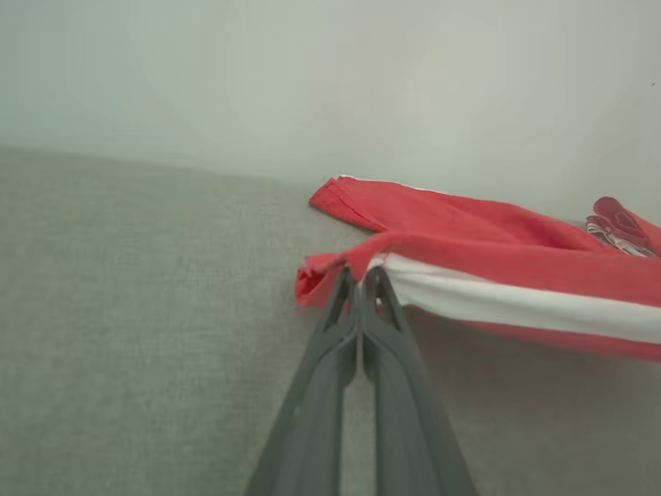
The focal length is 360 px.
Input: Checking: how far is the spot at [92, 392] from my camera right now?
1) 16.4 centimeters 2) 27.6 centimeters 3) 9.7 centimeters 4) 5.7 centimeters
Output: 1
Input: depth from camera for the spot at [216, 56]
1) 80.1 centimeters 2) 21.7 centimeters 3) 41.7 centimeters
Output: 3
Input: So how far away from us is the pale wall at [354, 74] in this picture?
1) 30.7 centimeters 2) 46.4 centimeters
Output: 2
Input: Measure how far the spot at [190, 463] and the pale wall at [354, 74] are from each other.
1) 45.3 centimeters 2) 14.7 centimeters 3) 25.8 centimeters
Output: 1
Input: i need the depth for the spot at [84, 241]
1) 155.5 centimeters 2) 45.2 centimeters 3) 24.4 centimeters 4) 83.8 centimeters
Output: 3
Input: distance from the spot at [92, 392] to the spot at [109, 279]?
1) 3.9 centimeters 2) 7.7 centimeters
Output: 2
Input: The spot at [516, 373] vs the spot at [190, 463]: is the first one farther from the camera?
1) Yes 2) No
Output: 1
